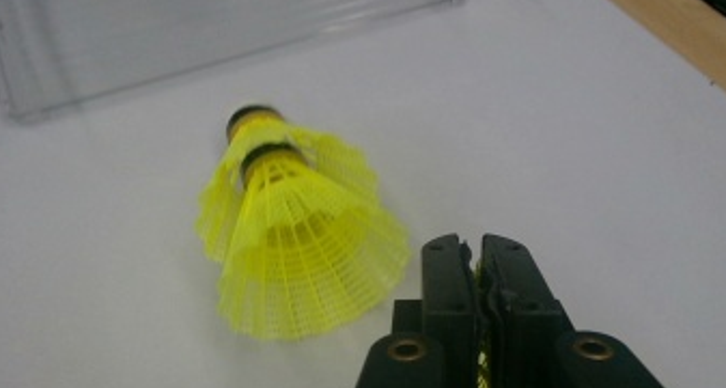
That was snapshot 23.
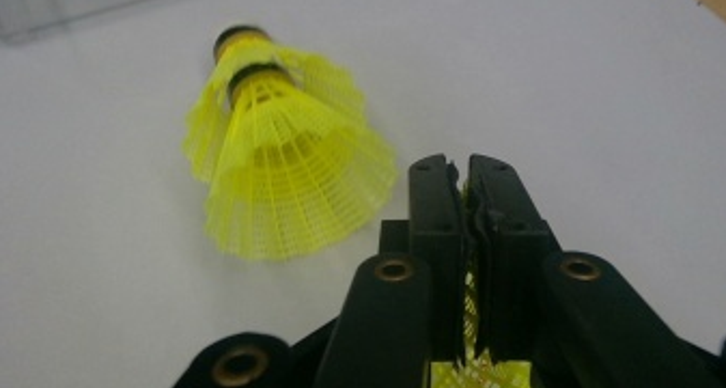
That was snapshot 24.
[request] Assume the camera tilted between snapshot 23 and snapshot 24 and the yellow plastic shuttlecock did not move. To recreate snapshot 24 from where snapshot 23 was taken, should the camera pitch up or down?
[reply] down
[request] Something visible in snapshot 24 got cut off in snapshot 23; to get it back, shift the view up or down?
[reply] down
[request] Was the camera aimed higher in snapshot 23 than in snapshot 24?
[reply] yes
